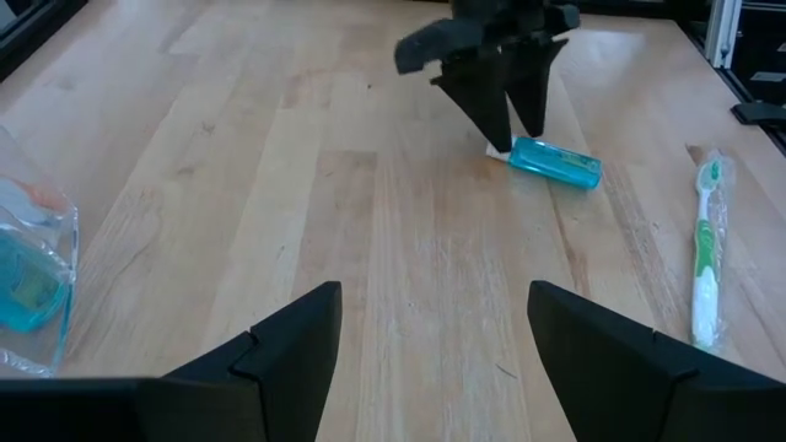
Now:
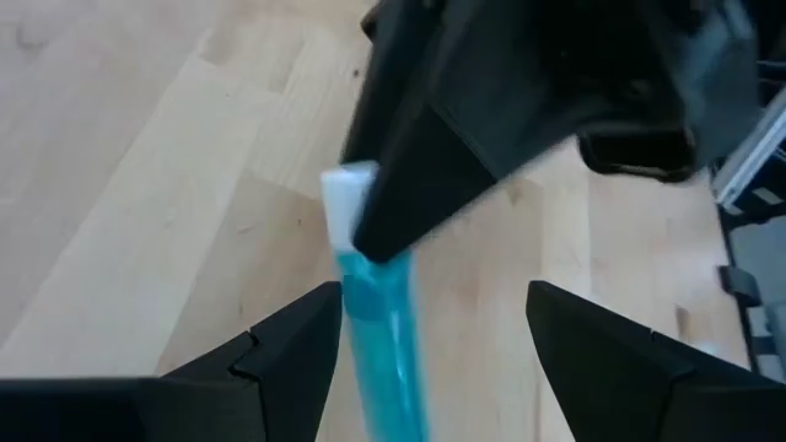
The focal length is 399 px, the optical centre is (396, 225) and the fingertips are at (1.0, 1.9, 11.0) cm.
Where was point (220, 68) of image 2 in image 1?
[293, 109]
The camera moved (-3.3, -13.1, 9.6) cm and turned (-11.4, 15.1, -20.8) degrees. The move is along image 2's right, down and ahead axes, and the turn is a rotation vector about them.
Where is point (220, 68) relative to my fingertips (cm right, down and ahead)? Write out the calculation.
Same point in image 1: (293, 109)
Lens distortion: small
With the camera's turn undone = (293, 109) rotated by (11.4, -15.1, 20.8) degrees = (232, -57)
Disparity in y = -57 - 68 = -125 px
Pixels from centre = -57 - 225 = -282 px
Depth = (focal length × move down - pixels from centre × move ahead) / disparity = (399 × (-13.1) - (-282) × 9.6) / (-125) = (-5226.9 - (-2707.2)) / (-125) = -2519.7 / (-125) = 20.2 cm
Right of the camera = (x - centre x) × depth / focal length = (220 - 396) × 20.2 / 399 = -8.9 cm
Down from the camera = (y - centre y) × depth / focal length = (68 - 225) × 20.2 / 399 = -7.9 cm
Offset = (right, down, depth) - fingertips = (-8.9, -7.9, 20.2) - (1.0, 1.9, 11.0) = (-9.9, -9.8, 9.2) cm
Between the fingers? no
